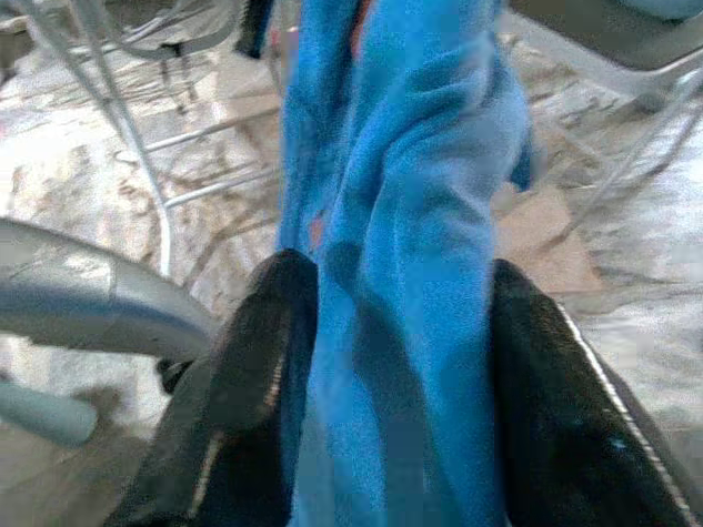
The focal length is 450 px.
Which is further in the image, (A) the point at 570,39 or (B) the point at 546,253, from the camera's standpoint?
(B) the point at 546,253

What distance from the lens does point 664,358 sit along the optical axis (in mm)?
867

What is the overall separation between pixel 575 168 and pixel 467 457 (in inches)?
48.99

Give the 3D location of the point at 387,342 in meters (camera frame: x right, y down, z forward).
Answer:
(0.007, 0.014, 0.083)

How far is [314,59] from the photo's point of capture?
0.416 ft

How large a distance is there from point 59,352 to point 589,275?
1.170 meters

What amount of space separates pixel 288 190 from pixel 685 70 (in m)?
0.969

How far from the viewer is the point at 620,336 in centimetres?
89.8

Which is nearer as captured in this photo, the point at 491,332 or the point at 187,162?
the point at 491,332

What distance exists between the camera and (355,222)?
99 mm

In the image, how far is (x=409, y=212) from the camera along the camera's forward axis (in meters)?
0.081

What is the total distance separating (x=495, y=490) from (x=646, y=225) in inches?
46.50

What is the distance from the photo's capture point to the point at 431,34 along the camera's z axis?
0.086 meters

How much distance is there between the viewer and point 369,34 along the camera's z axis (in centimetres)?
9.4

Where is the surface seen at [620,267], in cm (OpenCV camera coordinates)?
(58.8, 1.0, 97.9)

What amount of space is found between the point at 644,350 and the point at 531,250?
296 millimetres

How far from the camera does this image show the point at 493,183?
88mm

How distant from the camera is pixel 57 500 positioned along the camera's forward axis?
844 mm

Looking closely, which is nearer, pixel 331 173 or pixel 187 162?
pixel 331 173

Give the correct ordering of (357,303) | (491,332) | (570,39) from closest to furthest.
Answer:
1. (491,332)
2. (357,303)
3. (570,39)

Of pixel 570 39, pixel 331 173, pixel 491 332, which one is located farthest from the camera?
pixel 570 39

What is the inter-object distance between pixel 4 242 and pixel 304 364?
1.372 feet

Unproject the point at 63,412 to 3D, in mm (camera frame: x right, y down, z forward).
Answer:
(-541, 280, 847)
